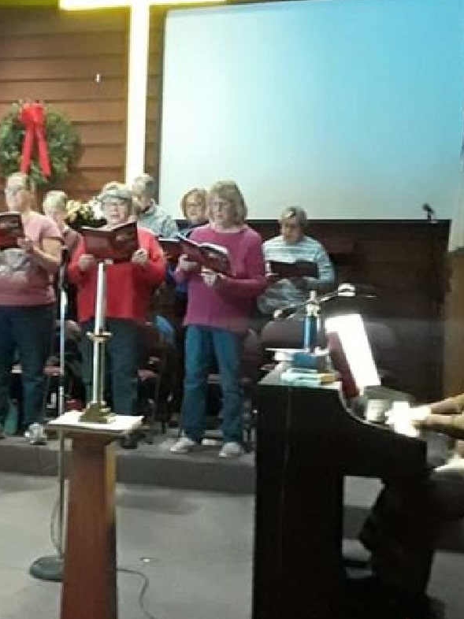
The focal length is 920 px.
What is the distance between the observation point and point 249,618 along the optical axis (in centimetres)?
263

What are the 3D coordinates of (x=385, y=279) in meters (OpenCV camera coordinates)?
(0.94, -0.19, 5.66)

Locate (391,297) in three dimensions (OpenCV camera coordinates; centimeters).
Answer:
(98, -8, 565)

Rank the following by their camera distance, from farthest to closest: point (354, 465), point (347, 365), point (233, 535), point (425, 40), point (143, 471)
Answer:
1. point (425, 40)
2. point (143, 471)
3. point (233, 535)
4. point (347, 365)
5. point (354, 465)

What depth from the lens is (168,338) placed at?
4639 millimetres

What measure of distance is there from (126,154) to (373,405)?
378cm

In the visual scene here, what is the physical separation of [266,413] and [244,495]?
5.21 ft

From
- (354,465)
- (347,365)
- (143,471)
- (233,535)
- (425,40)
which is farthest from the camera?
(425,40)

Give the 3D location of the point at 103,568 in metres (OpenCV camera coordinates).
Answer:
(-0.32, 0.65, 2.32)

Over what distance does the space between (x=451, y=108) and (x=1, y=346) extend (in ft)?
9.75

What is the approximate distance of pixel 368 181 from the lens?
5.61 metres

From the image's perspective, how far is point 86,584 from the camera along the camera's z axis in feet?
7.60

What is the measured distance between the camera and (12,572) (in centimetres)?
293

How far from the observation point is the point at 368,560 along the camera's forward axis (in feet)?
9.48

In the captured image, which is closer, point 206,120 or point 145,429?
point 145,429

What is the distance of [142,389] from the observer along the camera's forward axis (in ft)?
15.3

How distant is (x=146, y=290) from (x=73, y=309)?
83 centimetres

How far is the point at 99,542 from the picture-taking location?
2312 mm

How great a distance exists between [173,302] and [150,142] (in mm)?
1538

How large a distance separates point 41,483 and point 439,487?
2131mm

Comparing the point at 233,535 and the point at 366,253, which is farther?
the point at 366,253

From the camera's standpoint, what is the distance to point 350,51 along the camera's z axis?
561 cm

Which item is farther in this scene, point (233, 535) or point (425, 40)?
point (425, 40)
